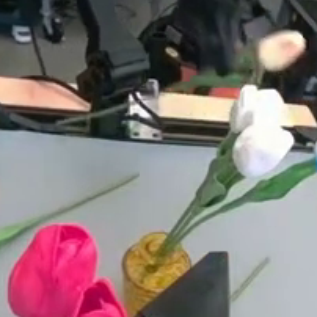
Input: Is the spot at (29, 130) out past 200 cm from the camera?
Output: no
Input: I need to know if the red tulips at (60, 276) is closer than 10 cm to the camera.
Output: no
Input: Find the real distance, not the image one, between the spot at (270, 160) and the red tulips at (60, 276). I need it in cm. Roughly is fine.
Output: 18 cm
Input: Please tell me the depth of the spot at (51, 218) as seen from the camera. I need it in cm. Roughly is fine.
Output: 66 cm
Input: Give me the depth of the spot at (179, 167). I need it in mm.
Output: 773 mm
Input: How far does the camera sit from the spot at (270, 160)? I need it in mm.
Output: 345 mm
